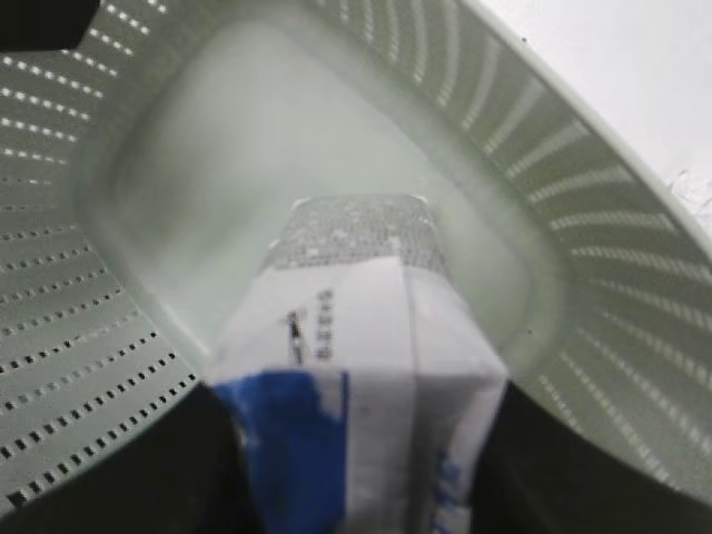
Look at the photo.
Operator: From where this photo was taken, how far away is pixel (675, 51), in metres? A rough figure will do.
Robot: 0.24 metres
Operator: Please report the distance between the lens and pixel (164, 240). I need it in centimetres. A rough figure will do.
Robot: 28 centimetres
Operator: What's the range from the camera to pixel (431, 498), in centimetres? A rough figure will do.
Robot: 8 centimetres
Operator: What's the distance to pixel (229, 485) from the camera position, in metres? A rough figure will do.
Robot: 0.07 metres
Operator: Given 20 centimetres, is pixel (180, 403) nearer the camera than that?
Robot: Yes
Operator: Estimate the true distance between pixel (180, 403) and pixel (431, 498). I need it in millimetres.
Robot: 40 millimetres
